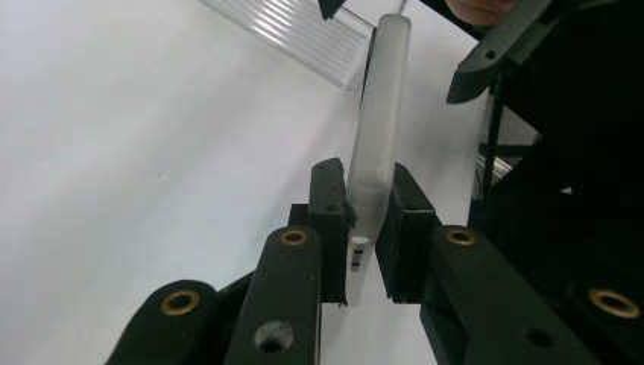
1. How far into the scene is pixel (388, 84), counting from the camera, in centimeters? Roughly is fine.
9
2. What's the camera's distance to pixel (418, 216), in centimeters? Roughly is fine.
8
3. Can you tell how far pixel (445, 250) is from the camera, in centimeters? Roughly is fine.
7
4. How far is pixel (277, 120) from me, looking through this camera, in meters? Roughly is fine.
0.28
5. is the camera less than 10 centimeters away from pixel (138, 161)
no
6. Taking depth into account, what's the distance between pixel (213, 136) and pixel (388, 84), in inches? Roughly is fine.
7
